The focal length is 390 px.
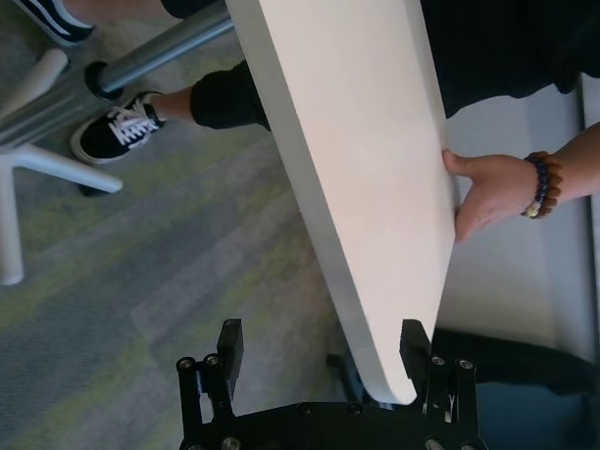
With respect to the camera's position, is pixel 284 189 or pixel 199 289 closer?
pixel 199 289

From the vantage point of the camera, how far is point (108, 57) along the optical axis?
37.97 inches

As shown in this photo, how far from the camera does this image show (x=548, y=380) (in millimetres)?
1376

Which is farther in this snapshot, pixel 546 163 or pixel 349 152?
pixel 546 163

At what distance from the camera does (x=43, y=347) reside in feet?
2.553

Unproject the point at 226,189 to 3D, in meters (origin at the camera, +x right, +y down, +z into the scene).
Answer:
(-0.242, -0.117, 1.281)

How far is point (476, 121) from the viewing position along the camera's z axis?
1.248 m

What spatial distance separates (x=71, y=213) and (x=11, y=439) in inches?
17.83

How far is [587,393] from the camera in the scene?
136.6 cm

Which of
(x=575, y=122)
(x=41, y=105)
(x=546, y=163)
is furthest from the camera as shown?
(x=575, y=122)

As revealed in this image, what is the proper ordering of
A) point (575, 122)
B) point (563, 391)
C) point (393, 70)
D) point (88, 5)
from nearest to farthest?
1. point (393, 70)
2. point (88, 5)
3. point (575, 122)
4. point (563, 391)

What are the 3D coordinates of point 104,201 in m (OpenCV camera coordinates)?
(-0.469, -0.056, 0.918)

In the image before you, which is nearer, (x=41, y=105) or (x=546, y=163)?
(x=546, y=163)

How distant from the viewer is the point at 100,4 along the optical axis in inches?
29.95

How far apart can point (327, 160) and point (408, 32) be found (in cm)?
26.2

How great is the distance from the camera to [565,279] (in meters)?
1.326

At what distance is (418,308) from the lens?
0.289 m

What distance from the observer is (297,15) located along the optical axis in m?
0.179

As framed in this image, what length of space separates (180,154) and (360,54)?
971 millimetres

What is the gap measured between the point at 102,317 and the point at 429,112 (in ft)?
2.723

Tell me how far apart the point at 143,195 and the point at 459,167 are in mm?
816

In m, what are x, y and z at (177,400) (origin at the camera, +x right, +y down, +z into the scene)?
(-0.331, 0.476, 1.038)

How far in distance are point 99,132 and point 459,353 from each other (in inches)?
56.42
